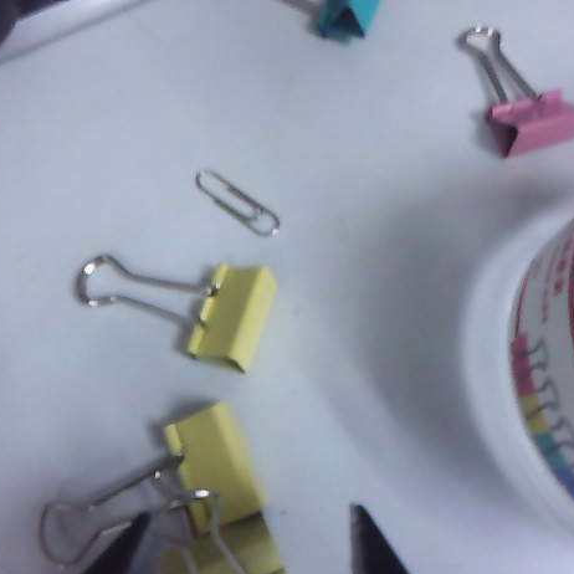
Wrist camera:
Name the side of the blue clip near <355, 24> where the yellow binder clip near <240, 292> is, left or right. Answer: Left
If you stuck a marker halfway between the yellow binder clip near <240, 292> and the blue clip near <355, 24>, which side of the marker would the blue clip near <355, 24> be on, left or right? Answer: Right
